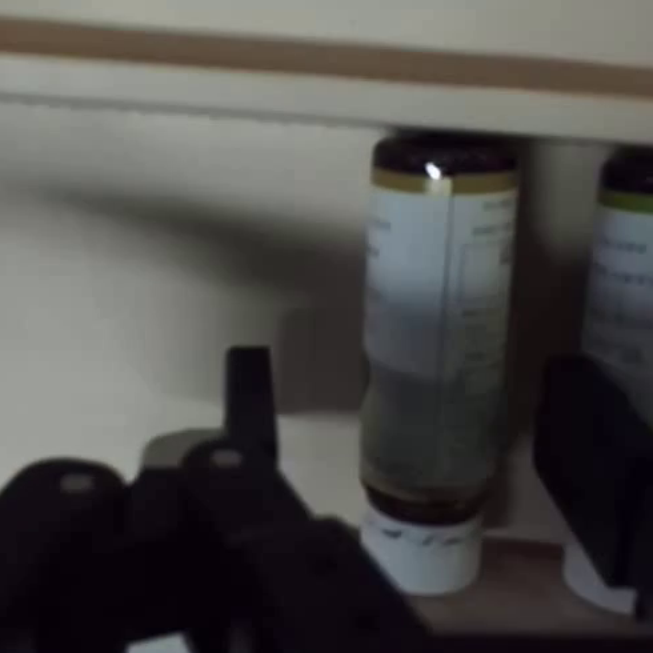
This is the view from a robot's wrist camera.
Input: Claim one: the dividing slat seen at [176, 91] sits left of the bottle seen at [443, 309]. Claim two: the dividing slat seen at [176, 91] sits right of the bottle seen at [443, 309]. Which claim is true, the second claim or the first claim?
Output: the first claim
Input: Which way, rightward or leftward in the camera's view, must the dividing slat seen at [176, 91] be slid to knock into the bottle seen at [443, 309]?
Output: rightward
